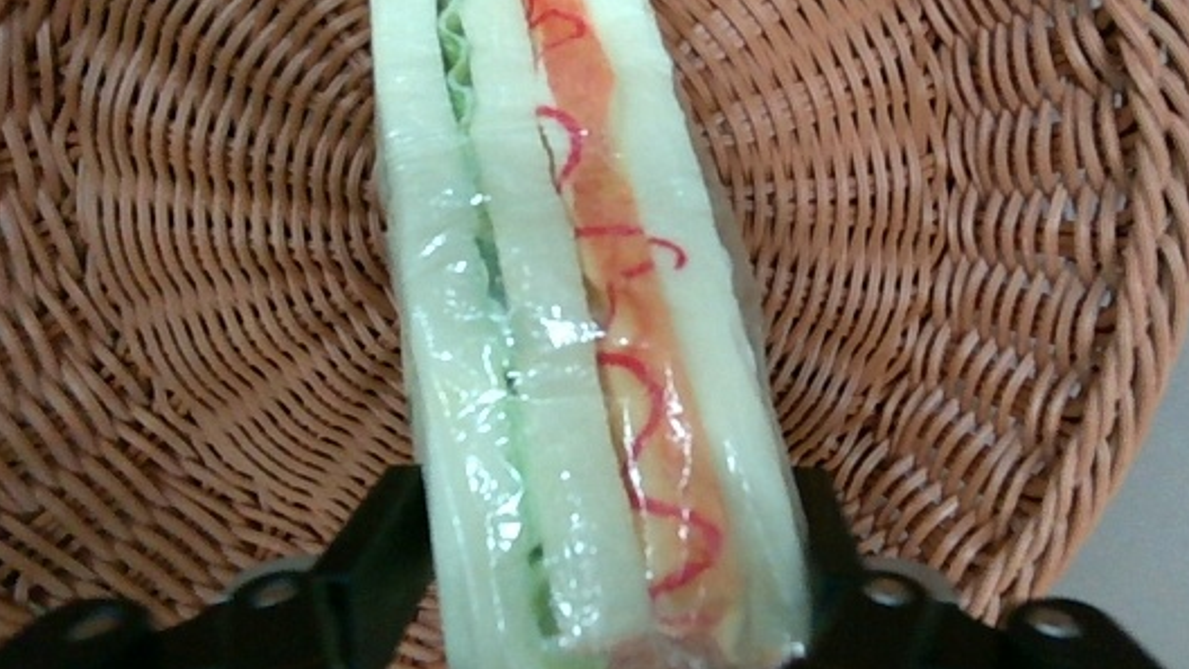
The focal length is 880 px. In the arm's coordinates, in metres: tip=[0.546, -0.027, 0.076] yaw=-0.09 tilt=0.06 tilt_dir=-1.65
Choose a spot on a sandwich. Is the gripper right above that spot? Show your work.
Sandwich: pixel (570, 302)
Going straight down, the gripper lands at: (614, 500)
Offset right in the picture ≈ -0.005 m
Offset up in the picture ≈ 0.043 m
Picture right, in the arm's axes = (cos(yaw), sin(yaw)) = (cos(-0.09), sin(-0.09)) = (0.996, -0.090)
Picture up, in the arm's axes = (-sin(yaw), cos(yaw)) = (0.090, 0.996)
Move = offset right × picture right + offset up × picture up = -0.005 × (0.996, -0.090) + 0.043 × (0.090, 0.996) = (-0.001, 0.043) m
Target = tip + move = (0.546, -0.027) + (-0.001, 0.043) = (0.545, 0.016) m
Distance to move = √((-0.001)² + 0.043²) = 0.043 m
Lined up (within 0.02 m)? 0.043 ≥ 0.02, so no
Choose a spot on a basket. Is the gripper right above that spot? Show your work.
Basket: pixel (964, 120)
Going straight down, the gripper lands at: (614, 500)
Offset right in the picture ≈ 0.082 m
Offset up in the picture ≈ 0.064 m
Picture right, in the arm's axes = (cos(yaw), sin(yaw)) = (cos(-0.09), sin(-0.09)) = (0.996, -0.090)
Picture up, in the arm's axes = (-sin(yaw), cos(yaw)) = (0.090, 0.996)
Move = offset right × picture right + offset up × picture up = 0.082 × (0.996, -0.090) + 0.064 × (0.090, 0.996) = (0.087, 0.056) m
Target = tip + move = (0.546, -0.027) + (0.087, 0.056) = (0.633, 0.029) m
Distance to move = √(0.087² + 0.056²) = 0.103 m
Lined up (within 0.02 m)? 0.103 ≥ 0.02, so no
